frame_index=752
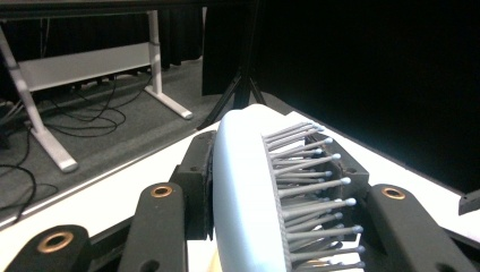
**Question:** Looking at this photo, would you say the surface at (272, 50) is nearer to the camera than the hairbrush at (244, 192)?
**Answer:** No.

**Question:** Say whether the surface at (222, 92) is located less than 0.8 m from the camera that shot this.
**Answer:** No.

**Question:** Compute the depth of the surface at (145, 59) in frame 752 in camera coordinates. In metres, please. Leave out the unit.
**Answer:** 1.61

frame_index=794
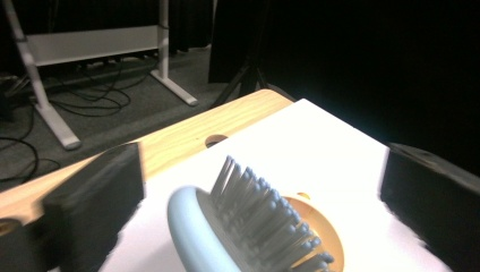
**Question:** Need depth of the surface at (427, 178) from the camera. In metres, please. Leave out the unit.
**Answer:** 0.07

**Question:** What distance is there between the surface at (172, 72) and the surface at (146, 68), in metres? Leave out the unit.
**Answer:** 0.19

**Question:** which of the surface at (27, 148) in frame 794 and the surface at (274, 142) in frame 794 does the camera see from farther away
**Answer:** surface at (27, 148) in frame 794

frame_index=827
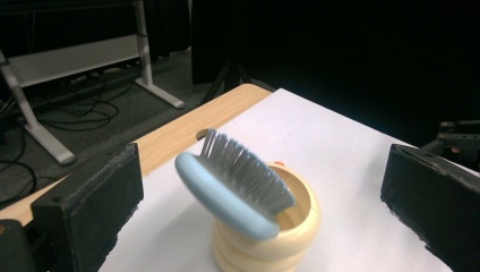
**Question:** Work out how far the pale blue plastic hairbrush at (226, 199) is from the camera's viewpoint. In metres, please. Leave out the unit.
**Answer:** 0.12

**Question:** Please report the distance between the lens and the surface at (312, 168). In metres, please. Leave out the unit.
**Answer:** 0.41

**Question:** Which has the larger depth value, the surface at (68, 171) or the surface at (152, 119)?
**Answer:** surface at (152, 119)

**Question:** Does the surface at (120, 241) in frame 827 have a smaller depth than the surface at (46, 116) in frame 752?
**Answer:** Yes.

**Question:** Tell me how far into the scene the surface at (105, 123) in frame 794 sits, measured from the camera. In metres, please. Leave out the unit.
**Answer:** 1.35

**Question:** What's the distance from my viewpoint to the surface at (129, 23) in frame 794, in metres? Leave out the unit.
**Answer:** 1.55

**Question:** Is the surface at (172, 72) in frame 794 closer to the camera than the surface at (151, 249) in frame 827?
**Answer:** No.

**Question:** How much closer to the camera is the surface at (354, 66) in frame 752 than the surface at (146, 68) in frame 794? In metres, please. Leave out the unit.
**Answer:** 0.78

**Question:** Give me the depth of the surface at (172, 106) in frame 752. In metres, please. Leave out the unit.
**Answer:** 1.67

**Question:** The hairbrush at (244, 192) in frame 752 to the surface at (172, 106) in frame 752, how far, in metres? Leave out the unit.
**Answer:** 1.67

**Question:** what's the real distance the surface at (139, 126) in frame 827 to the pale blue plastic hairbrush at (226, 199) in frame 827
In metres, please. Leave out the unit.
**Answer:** 1.49

